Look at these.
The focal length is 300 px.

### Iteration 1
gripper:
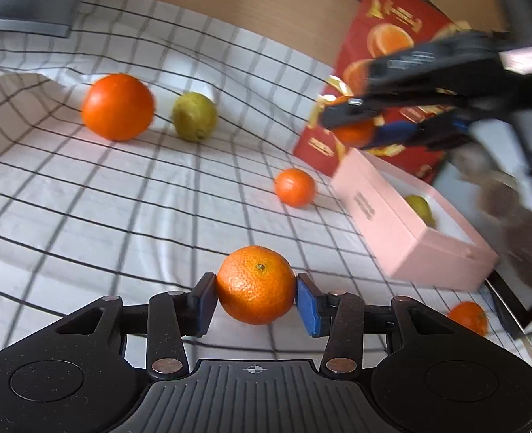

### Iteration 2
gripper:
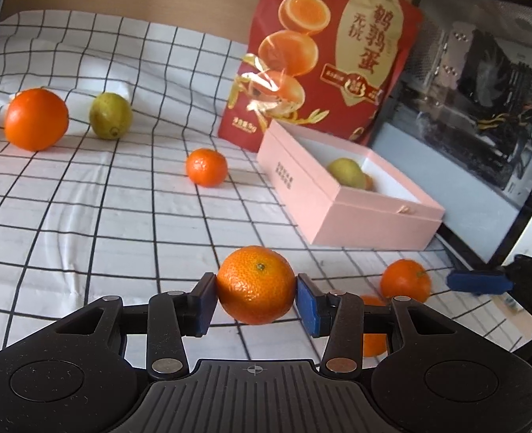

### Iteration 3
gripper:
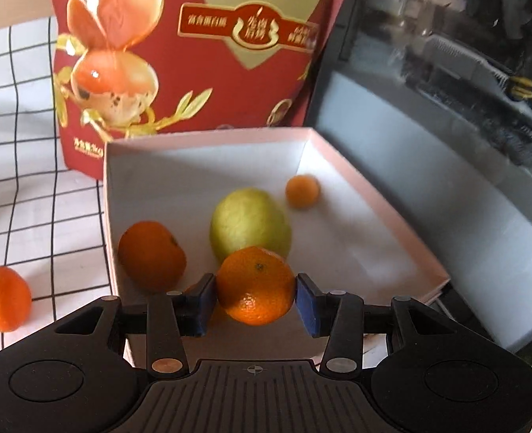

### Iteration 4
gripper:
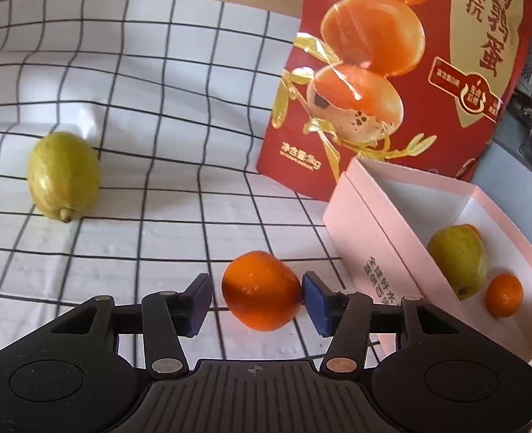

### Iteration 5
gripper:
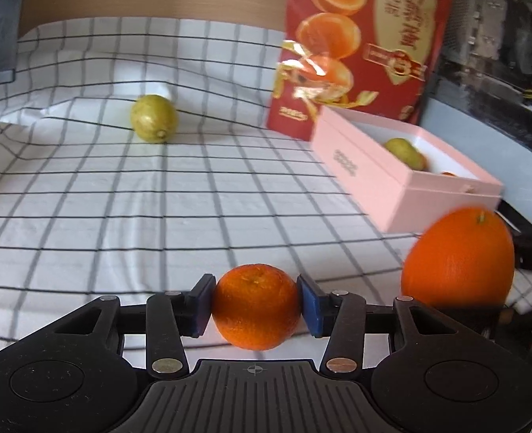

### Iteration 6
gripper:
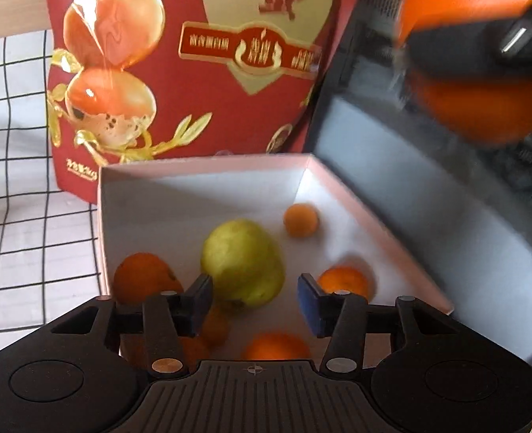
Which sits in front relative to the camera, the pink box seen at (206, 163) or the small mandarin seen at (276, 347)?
the small mandarin
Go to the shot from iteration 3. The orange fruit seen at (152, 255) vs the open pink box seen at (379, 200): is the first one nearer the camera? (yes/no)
yes
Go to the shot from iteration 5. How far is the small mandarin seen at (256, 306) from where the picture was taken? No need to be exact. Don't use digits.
twelve centimetres
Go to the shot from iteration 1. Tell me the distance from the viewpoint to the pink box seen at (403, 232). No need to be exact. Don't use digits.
twenty-eight centimetres
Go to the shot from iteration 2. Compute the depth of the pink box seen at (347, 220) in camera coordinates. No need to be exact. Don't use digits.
twenty-eight centimetres
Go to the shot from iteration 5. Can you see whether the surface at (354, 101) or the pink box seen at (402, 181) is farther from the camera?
the surface at (354, 101)
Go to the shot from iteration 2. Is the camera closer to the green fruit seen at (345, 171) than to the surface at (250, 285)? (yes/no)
no
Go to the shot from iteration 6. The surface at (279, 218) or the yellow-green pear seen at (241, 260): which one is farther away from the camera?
the surface at (279, 218)
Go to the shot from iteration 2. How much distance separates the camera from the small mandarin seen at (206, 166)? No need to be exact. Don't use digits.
thirty centimetres
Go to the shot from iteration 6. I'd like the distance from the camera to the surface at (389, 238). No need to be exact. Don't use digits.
twenty-one centimetres
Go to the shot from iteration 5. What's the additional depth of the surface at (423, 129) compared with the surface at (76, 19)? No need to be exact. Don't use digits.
twelve centimetres
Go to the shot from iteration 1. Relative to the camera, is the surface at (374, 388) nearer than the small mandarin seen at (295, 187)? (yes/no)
yes
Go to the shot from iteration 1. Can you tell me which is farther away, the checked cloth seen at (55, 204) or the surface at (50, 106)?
the surface at (50, 106)
